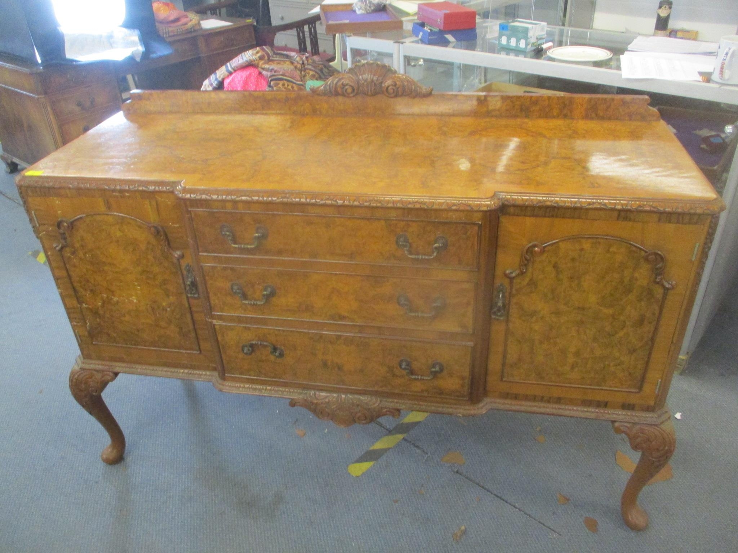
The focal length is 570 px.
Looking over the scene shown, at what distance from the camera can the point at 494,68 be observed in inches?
82.8

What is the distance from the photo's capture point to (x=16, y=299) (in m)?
2.56

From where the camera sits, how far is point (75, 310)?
1.48m

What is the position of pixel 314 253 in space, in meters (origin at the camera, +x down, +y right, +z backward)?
(-0.05, -0.12, -1.26)

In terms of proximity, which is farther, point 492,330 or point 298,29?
point 298,29

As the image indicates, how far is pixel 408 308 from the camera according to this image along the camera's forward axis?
1.28 metres

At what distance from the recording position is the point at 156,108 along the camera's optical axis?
1649 millimetres

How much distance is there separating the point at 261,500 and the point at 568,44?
1.87 metres

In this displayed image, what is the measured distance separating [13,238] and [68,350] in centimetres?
113

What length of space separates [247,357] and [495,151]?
31.2 inches

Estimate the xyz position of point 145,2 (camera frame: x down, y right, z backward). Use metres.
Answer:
(-1.47, -1.20, -3.08)

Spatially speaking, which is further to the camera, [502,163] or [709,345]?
[709,345]

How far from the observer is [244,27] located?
3.99 metres

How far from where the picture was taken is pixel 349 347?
4.56 feet

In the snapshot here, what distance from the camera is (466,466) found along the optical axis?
1760mm

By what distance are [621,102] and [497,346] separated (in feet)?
2.29

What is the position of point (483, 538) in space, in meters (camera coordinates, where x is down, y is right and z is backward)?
(0.71, 0.31, -1.55)

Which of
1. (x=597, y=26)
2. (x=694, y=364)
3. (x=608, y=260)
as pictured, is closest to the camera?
(x=608, y=260)

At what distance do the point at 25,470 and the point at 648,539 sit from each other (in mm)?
1825

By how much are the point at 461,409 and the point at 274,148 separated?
0.78 m

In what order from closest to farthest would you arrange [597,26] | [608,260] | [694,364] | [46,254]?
[608,260] → [46,254] → [694,364] → [597,26]

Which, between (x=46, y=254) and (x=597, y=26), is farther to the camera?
(x=597, y=26)

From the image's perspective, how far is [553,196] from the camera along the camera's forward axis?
1102 mm
